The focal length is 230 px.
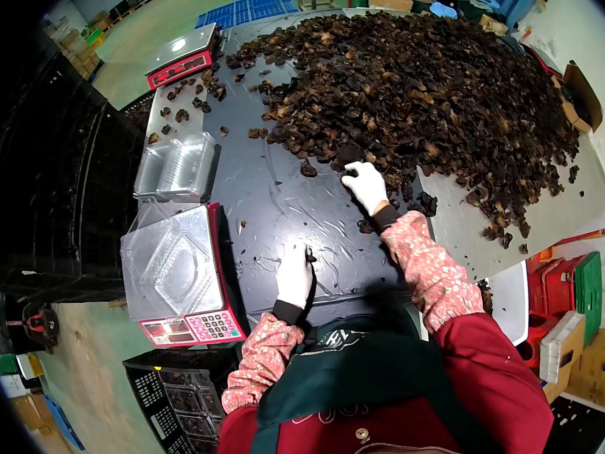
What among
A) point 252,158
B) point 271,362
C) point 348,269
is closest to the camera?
point 271,362

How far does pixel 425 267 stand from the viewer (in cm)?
34.1

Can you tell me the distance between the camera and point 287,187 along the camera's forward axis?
1.843 feet

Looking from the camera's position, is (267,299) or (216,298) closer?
(216,298)

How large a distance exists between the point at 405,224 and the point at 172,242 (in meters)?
0.47

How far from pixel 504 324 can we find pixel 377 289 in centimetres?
85.8

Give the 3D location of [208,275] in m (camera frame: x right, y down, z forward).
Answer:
(-0.192, 0.096, 0.433)

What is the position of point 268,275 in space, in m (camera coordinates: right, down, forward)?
(-0.081, 0.111, 0.527)

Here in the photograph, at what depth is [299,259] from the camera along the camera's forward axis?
0.46 meters

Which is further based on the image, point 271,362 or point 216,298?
point 216,298

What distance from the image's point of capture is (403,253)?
377 millimetres

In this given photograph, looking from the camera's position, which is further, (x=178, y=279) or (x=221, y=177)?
(x=221, y=177)

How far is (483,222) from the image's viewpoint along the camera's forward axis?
1.645ft

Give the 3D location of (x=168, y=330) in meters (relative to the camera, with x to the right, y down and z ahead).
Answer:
(-0.342, 0.250, 0.466)

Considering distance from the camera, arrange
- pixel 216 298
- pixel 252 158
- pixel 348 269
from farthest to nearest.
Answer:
pixel 252 158 > pixel 348 269 > pixel 216 298

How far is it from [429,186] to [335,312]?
397 millimetres

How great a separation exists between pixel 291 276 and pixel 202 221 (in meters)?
0.22

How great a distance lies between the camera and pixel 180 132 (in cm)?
62.4

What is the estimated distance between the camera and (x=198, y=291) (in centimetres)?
42.6

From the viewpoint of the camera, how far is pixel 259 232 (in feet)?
1.79

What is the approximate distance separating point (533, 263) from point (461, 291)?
1612 mm

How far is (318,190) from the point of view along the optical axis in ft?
1.81

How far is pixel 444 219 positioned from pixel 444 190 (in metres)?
0.08
